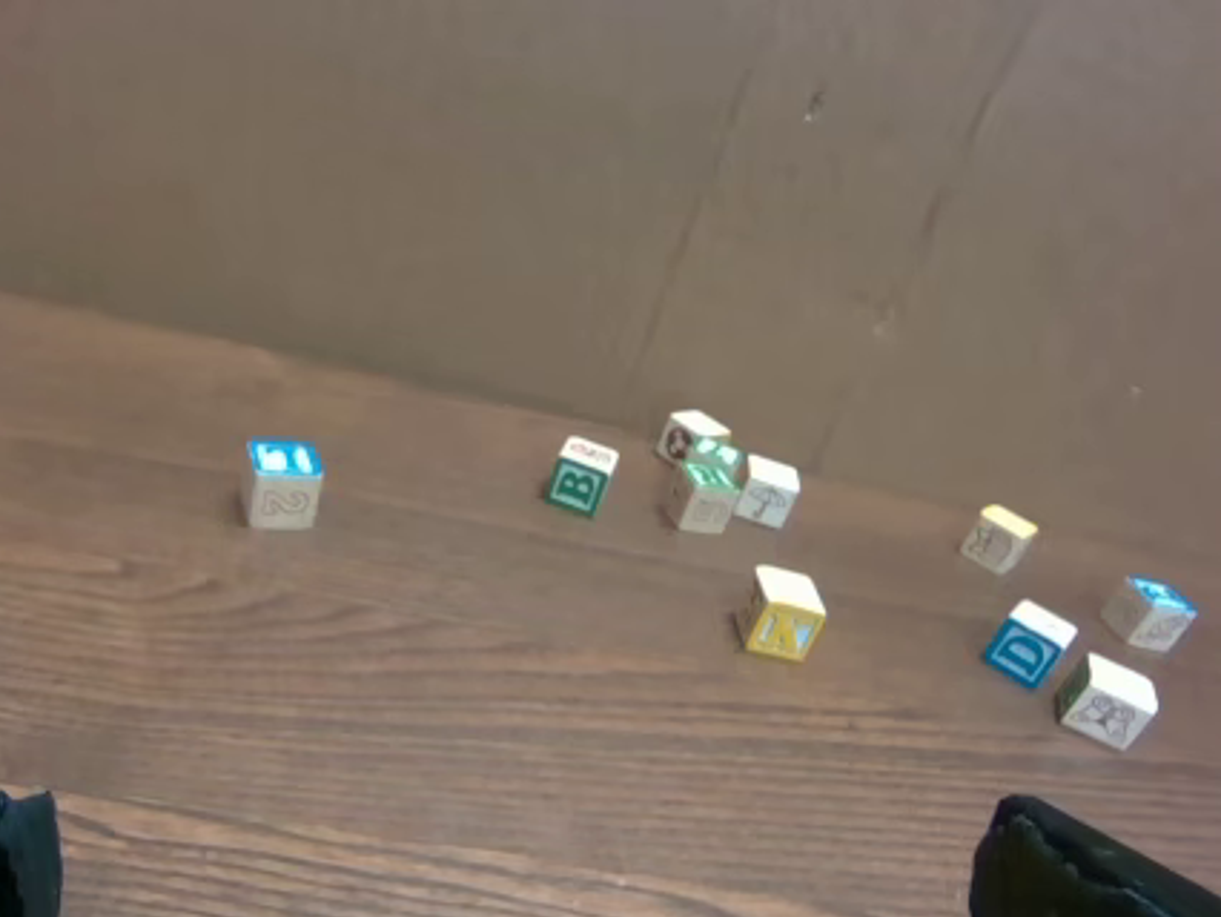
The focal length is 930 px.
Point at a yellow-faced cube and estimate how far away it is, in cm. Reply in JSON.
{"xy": [783, 617], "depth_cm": 43.6}
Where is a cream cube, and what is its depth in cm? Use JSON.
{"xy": [1102, 700], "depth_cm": 44.6}
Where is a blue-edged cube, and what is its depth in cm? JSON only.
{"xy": [1033, 640], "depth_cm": 47.6}
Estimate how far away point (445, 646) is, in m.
0.39
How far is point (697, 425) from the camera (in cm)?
59.0
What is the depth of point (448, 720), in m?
0.35
